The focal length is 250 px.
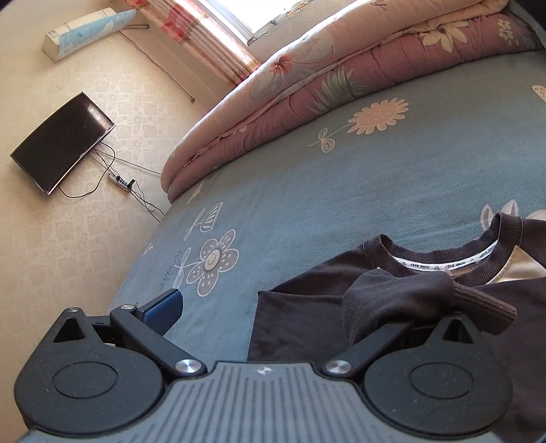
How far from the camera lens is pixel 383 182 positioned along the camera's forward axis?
1.125 feet

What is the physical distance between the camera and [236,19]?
171.3 centimetres

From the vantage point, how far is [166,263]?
745 mm

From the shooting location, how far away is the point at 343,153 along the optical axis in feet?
1.507

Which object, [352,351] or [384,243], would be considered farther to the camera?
[384,243]

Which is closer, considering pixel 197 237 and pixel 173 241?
pixel 197 237

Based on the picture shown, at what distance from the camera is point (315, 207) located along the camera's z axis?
1.374 ft

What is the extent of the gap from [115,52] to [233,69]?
1.160m

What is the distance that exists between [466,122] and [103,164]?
194.7 centimetres

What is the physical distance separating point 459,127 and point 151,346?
1.481 ft

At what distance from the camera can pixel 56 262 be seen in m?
1.186

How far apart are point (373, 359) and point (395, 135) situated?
440 millimetres

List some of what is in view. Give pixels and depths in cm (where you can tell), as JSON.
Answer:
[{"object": "blue printed bedsheet", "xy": [341, 204], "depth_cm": 37.6}, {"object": "ribbed knit cuff", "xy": [485, 307]}, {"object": "ribbed collar", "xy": [444, 252], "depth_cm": 21.3}, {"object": "pink floral quilt", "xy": [324, 85], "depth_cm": 58.5}]

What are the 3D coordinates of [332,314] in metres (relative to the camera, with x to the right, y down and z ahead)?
(0.076, 0.088, 0.267)

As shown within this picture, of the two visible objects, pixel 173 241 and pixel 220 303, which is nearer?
pixel 220 303

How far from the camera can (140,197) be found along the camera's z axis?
1.691 metres

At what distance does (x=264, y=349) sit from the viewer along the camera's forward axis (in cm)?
29.6

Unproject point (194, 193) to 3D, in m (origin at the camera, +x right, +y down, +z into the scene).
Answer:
(-0.297, -0.175, 1.049)
